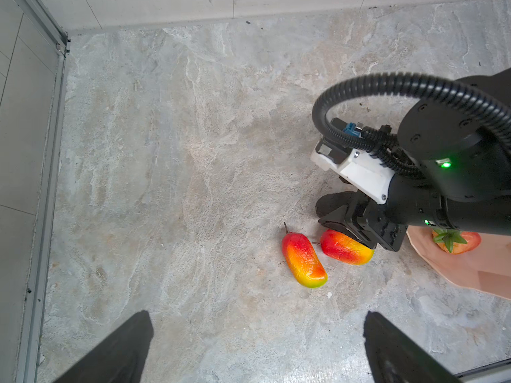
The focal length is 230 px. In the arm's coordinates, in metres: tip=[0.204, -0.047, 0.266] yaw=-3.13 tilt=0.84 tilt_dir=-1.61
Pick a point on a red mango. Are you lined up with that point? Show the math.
Red mango: pixel (340, 247)
Where the gripper would land, going straight down: (247, 293)
Offset right in the image ~ 0.137 m
Offset up in the image ~ 0.058 m
Image right, in the arm's axes = (cos(yaw), sin(yaw)) = (cos(-3.13), sin(-3.13)) = (-1.000, -0.012)
Image up, in the arm's axes = (-sin(yaw), cos(yaw)) = (0.012, -1.000)
Move = offset right * image right + offset up * image up = 0.137 * (-1.000, -0.012) + 0.058 * (0.012, -1.000) = (-0.136, -0.060) m
Target = tip + move = (0.204, -0.047) + (-0.136, -0.060) = (0.068, -0.107) m
Length of the move = sqrt((-0.136)**2 + (-0.060)**2) = 0.149 m
Lined up (within 0.02 m)? 0.149 >= 0.02, so no
